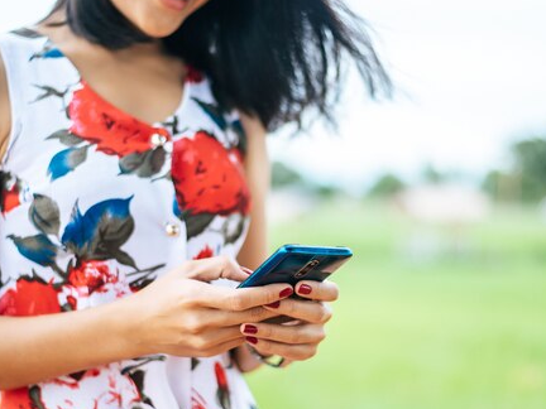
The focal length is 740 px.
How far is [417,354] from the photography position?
410cm

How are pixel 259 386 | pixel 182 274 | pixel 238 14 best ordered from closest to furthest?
pixel 182 274 < pixel 238 14 < pixel 259 386

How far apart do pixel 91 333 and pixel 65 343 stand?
34 millimetres

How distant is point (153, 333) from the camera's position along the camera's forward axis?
74cm

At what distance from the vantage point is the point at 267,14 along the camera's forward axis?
119cm

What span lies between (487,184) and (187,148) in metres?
10.8

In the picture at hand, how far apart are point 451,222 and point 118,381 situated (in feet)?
33.1

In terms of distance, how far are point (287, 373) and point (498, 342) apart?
1.45 m

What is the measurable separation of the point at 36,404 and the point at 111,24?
487mm

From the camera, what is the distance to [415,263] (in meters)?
9.16

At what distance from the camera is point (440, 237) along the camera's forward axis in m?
10.2

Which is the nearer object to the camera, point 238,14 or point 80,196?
point 80,196

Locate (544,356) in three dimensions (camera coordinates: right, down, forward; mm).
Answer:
(1533, 861, 4146)

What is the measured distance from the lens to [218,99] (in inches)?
42.9

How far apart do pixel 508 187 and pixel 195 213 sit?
11033 mm

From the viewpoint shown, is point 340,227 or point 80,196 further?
point 340,227

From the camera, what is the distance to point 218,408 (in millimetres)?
942

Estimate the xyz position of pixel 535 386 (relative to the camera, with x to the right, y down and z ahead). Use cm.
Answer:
(129, 90, 359)

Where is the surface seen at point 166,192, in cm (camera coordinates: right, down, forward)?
(-13, -1, 88)

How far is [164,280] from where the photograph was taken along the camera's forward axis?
2.44ft

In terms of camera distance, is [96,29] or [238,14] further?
[238,14]

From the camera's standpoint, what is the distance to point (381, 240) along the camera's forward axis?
11605 mm

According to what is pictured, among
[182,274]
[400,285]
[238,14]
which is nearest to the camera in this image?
[182,274]
